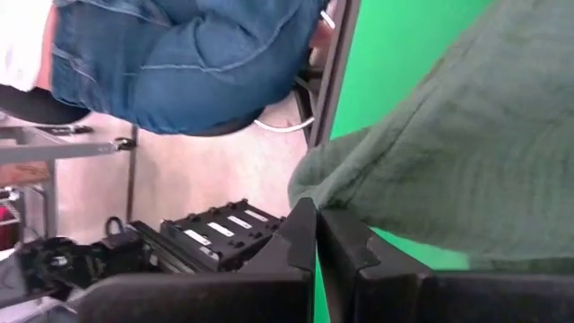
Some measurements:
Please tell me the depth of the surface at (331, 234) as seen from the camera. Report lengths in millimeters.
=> 80 mm
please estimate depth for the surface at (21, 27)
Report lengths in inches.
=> 18.3 in
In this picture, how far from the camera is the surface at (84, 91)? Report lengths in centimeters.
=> 56.3 cm
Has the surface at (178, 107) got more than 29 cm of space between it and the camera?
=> Yes
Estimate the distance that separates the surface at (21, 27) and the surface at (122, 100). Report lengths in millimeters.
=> 176 mm
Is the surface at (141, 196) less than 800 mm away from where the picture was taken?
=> No
